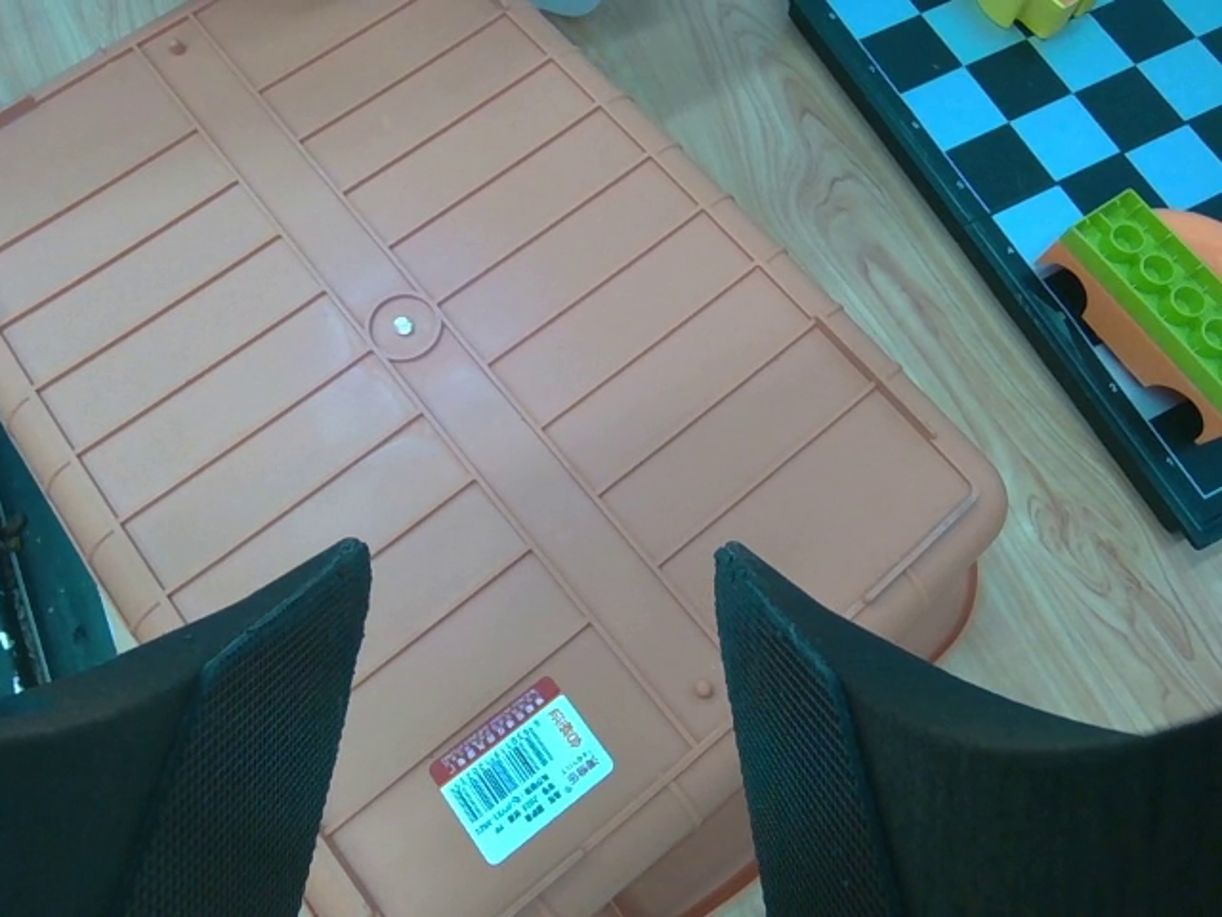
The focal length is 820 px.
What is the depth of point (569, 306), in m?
0.25
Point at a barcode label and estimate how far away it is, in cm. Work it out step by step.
Location: (548, 763)
Opposite edges: (464, 828), (589, 731)
Apparent size = sqrt((589 - 464)**2 + (828 - 731)**2) = 158 px
True size ~ 3.9 cm
Depth = focal length * true size / apparent size = 820 * 3.9 / 158 = 20.2 cm
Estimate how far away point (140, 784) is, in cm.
7.2
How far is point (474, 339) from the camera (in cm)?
24.7
